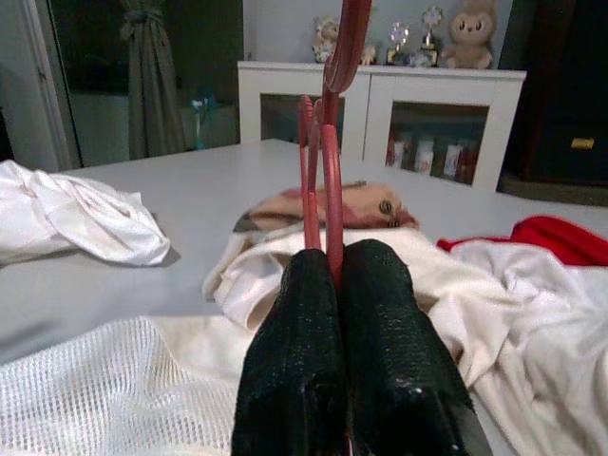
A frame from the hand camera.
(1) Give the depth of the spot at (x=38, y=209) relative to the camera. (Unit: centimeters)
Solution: roughly 39.6 cm
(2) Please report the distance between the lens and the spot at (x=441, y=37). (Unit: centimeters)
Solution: roughly 130.4 cm
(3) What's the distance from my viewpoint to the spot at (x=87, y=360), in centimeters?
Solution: roughly 21.1 cm
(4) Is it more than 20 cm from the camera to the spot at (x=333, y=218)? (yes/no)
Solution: no
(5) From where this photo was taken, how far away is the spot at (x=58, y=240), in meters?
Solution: roughly 0.397 m
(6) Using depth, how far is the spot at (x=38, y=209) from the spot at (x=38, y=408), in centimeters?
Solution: roughly 26.6 cm
